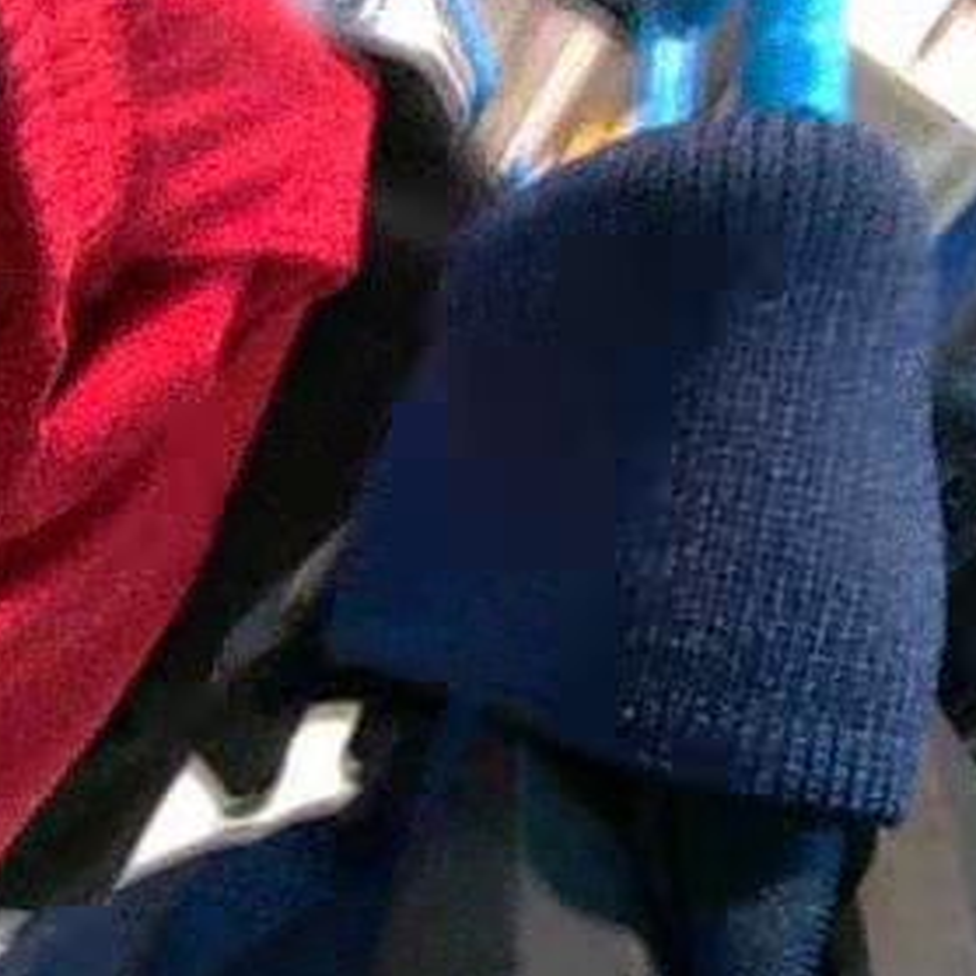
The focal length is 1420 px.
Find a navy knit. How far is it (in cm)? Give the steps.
Position in the image: (648, 508)
Endpoints: (610, 761), (747, 121)
Span in pixels = √((747 − 610)² + (761 − 121)²) = 654 px
Real span ≈ 3.6 cm
Distance from the camera = focal length × real span ÷ span in pixels = 1420 × 3.6 ÷ 654 = 7.8 cm
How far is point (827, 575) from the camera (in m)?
0.07
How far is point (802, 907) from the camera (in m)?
0.07
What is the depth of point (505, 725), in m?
0.08
